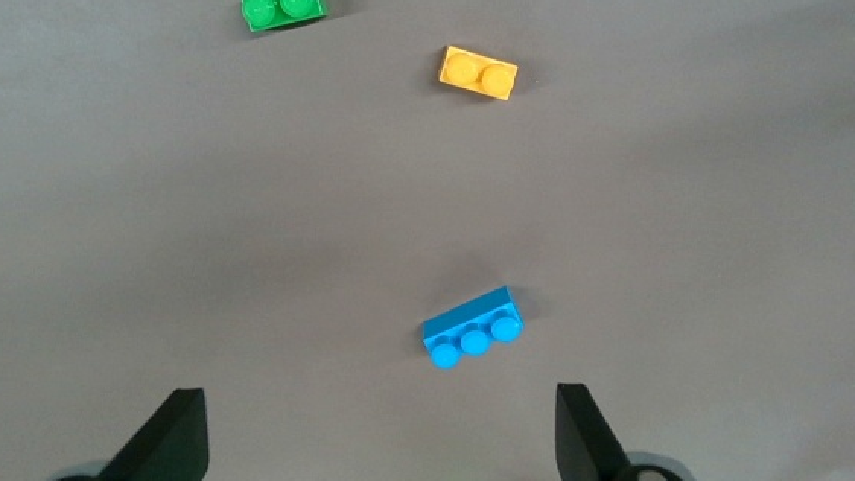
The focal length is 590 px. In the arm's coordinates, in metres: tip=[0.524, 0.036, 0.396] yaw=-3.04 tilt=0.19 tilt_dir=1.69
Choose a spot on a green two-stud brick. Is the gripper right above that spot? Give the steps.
Green two-stud brick: at (289, 3)
Spot straight below the gripper: (408, 123)
Gap right in the picture ~ -0.090 m
Gap up in the picture ~ 0.109 m
Picture right, in the arm's axes = (cos(yaw), sin(yaw)) = (cos(-3.04), sin(-3.04)) = (-0.995, -0.101)
Picture up, in the arm's axes = (-sin(yaw), cos(yaw)) = (0.101, -0.995)
Move = gap right * picture right + gap up * picture up = -0.090 * (-0.995, -0.101) + 0.109 * (0.101, -0.995) = (0.101, -0.099) m
New position = tip + move = (0.524, 0.036) + (0.101, -0.099) = (0.625, -0.063) m
Distance to move = sqrt(0.101**2 + (-0.099)**2) = 0.141 m
Lined up (within 0.02 m)? 0.141 >= 0.02, so no
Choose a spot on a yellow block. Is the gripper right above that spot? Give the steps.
Yellow block: at (472, 72)
Spot straight below the gripper: (408, 123)
Gap right in the picture ~ 0.055 m
Gap up in the picture ~ 0.051 m
Picture right, in the arm's axes = (cos(yaw), sin(yaw)) = (cos(-3.04), sin(-3.04)) = (-0.995, -0.101)
Picture up, in the arm's axes = (-sin(yaw), cos(yaw)) = (0.101, -0.995)
Move = gap right * picture right + gap up * picture up = 0.055 * (-0.995, -0.101) + 0.051 * (0.101, -0.995) = (-0.050, -0.056) m
New position = tip + move = (0.524, 0.036) + (-0.050, -0.056) = (0.474, -0.020) m
Distance to move = sqrt((-0.050)**2 + (-0.056)**2) = 0.075 m
Lined up (within 0.02 m)? 0.075 >= 0.02, so no
